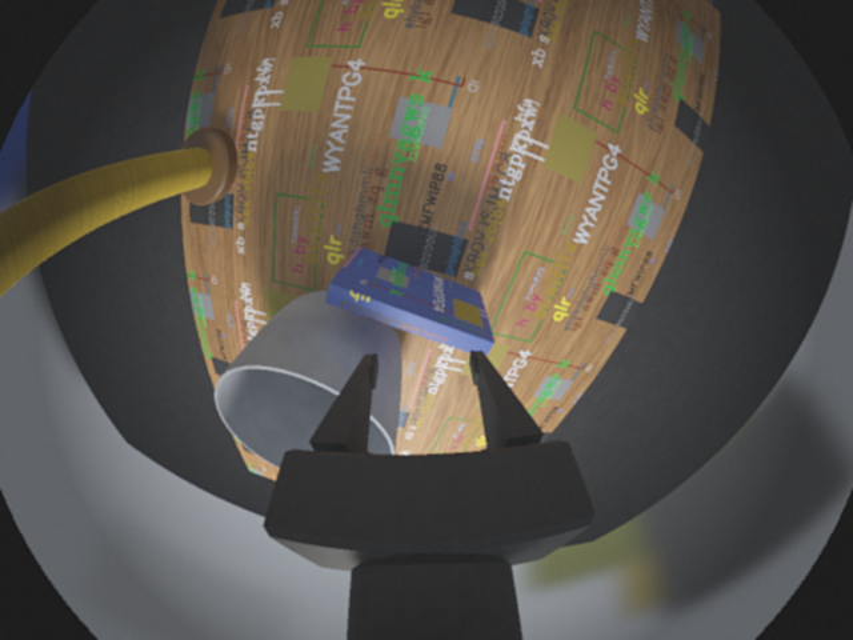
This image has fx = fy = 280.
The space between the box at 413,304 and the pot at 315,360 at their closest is 3.4 cm.
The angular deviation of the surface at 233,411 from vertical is 0°.
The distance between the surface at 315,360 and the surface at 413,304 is 8.9 cm.
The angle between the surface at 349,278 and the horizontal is 90°.
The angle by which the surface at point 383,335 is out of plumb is 5°.
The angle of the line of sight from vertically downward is 32°.
